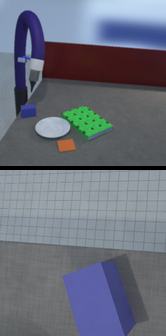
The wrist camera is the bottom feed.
Camera distance of the spot at (130,332)? Measure in cm. 27.1
i need the depth for the block at pixel (99,303)
Measure in cm. 23.0
depth of the spot at (108,241)
Measure in cm. 113.0
I'm trying to figure out if the spot at (107,199) or the spot at (106,335) is closer to the camera. Which? spot at (106,335)
